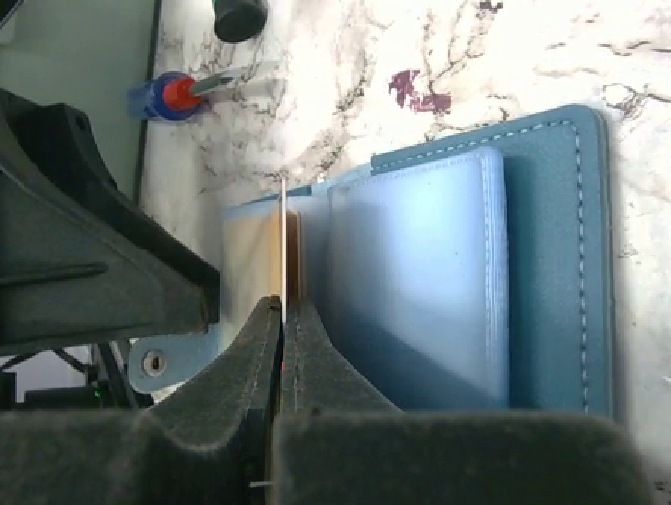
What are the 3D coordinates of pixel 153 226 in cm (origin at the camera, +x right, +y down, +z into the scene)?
(-7.4, -1.1, 23.9)

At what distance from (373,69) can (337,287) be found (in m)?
0.060

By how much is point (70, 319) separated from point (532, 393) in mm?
139

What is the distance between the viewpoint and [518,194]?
109mm

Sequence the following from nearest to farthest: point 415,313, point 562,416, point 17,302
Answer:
1. point 562,416
2. point 415,313
3. point 17,302

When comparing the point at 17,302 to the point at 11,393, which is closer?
the point at 17,302

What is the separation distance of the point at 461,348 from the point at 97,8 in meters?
0.330

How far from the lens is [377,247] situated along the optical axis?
135mm

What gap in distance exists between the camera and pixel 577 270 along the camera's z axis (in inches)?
3.89

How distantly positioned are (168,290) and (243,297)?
0.075 ft

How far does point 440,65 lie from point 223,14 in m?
0.113

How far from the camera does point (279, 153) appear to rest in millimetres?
210

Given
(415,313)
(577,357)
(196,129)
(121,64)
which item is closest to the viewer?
(577,357)

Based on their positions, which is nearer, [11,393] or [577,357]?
[577,357]

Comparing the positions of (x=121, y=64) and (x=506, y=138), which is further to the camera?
(x=121, y=64)

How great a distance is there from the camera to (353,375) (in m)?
0.095

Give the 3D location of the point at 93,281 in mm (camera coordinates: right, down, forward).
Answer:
(-75, 9, 181)

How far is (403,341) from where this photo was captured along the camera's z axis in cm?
12.5

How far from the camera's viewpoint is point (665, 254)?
9.1 centimetres

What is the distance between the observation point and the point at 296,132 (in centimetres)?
19.8

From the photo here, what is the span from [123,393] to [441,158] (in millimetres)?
377

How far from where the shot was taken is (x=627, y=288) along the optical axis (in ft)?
0.315

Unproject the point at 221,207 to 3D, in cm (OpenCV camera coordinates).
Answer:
(-5.0, -2.0, 26.1)
